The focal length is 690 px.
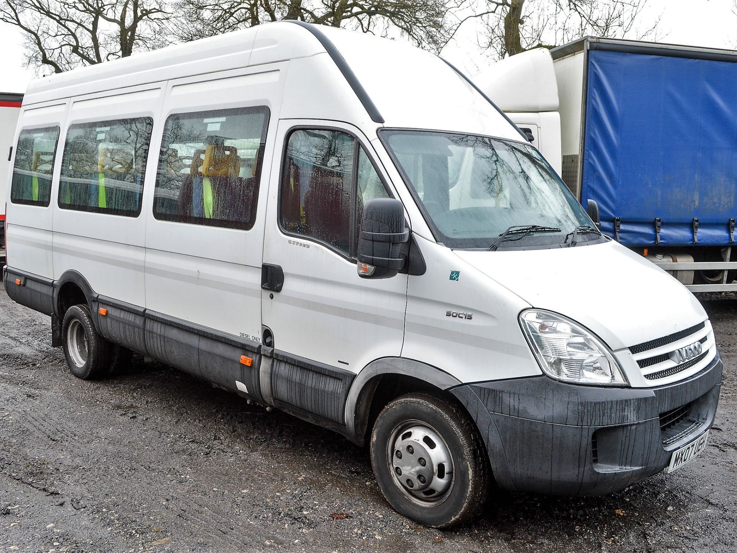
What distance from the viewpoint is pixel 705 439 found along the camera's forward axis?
379 centimetres

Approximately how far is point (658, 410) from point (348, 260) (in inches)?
69.5

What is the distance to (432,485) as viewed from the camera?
145 inches

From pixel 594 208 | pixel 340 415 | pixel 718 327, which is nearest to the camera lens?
pixel 340 415

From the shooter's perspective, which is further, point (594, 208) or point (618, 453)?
point (594, 208)

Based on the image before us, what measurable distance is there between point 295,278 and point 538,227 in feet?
4.82

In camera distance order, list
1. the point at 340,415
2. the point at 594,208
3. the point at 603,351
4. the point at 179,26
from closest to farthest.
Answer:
the point at 603,351 < the point at 340,415 < the point at 594,208 < the point at 179,26

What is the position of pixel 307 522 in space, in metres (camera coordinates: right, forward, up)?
(-0.33, 3.81, -1.35)

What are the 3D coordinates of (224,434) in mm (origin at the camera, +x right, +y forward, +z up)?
(-1066, 5148, -1167)

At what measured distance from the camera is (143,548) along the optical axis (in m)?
3.53

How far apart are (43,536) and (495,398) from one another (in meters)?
2.46

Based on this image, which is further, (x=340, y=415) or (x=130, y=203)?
(x=130, y=203)

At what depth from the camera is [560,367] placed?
10.6 feet

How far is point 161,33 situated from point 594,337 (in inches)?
883

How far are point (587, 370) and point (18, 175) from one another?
653 centimetres

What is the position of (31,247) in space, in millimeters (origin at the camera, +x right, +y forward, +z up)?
(-3424, 7062, 298)

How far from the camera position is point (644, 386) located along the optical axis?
3.30 m

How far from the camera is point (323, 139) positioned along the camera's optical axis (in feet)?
13.5

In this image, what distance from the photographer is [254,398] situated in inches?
182

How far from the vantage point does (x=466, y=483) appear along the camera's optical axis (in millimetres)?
3506

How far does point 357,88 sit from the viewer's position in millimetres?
3983

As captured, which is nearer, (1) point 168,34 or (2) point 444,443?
(2) point 444,443

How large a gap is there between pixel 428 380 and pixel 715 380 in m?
1.63
